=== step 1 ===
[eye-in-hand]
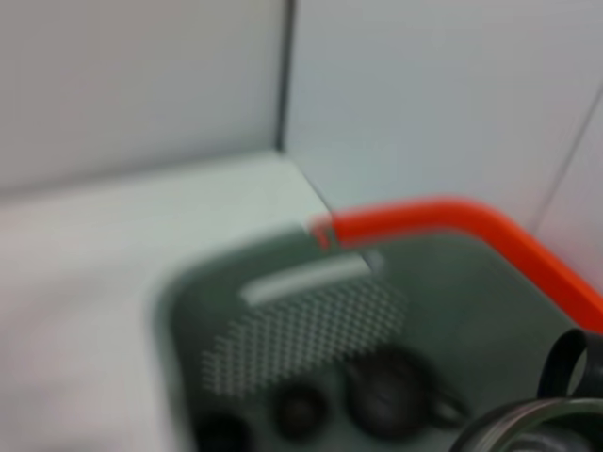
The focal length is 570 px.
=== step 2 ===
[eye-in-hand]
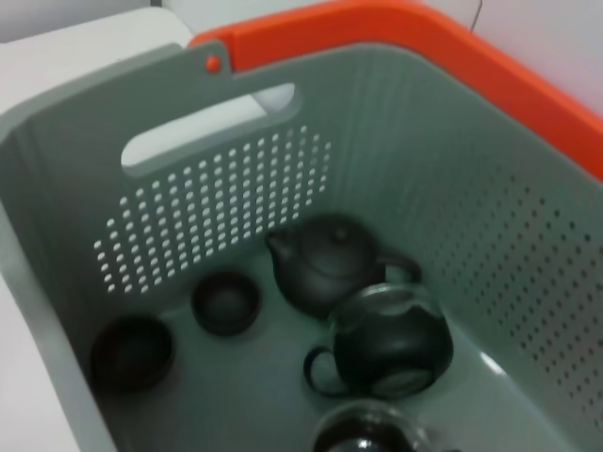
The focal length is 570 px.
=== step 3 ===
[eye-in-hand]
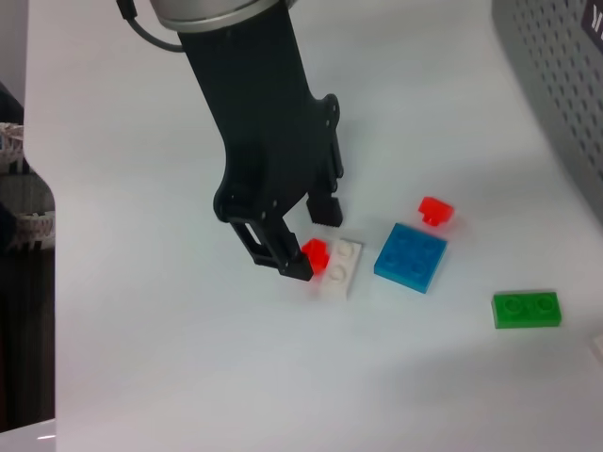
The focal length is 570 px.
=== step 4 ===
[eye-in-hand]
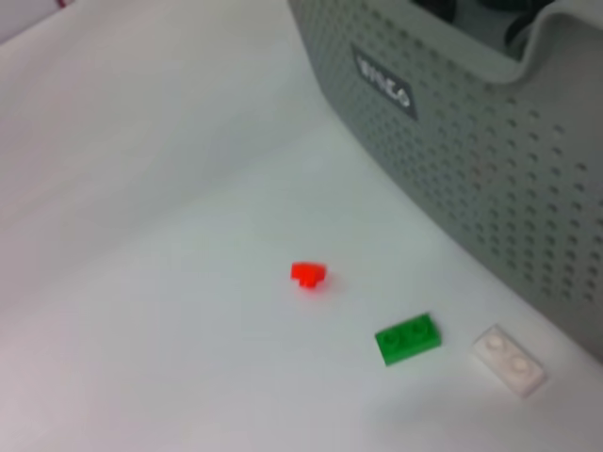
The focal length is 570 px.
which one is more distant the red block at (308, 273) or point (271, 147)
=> point (271, 147)
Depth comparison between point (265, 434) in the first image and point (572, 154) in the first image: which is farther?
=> point (265, 434) in the first image
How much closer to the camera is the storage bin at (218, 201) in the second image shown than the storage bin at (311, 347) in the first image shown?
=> 3.5 in
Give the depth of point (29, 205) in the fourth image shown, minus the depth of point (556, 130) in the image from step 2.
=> 6.9 in
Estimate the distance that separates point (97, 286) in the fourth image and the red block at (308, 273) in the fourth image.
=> about 6.3 in
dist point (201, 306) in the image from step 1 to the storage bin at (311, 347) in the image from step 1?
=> about 4.5 in
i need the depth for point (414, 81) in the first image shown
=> about 20.0 in
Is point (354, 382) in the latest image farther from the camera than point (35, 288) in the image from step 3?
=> no
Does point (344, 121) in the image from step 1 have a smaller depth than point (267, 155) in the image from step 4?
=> no
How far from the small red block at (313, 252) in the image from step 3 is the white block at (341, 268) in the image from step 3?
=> about 0.7 in
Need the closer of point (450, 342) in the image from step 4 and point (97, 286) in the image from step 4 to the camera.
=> point (450, 342) in the image from step 4
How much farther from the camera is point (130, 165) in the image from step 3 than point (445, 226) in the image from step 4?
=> 2.9 in
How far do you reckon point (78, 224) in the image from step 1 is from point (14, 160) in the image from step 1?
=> about 3.7 in
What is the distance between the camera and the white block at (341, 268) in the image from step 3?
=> about 12.8 in
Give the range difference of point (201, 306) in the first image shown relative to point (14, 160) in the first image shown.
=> about -8.8 in
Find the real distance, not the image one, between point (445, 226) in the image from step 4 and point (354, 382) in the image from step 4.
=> about 3.9 in
